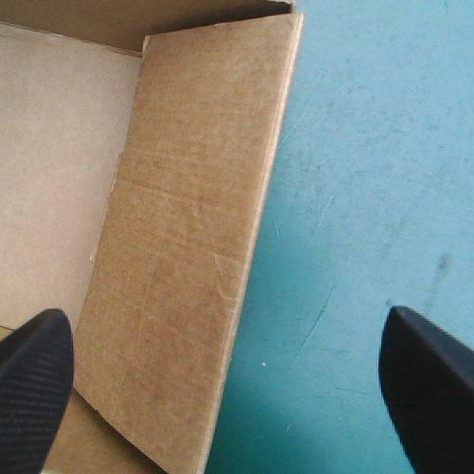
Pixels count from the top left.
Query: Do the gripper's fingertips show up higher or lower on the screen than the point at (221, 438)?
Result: higher
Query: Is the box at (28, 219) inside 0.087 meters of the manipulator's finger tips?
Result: nope
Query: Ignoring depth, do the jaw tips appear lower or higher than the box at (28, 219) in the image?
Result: lower
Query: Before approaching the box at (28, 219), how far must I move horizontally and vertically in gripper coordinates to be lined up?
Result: 0.114 meters left, 0.033 meters down
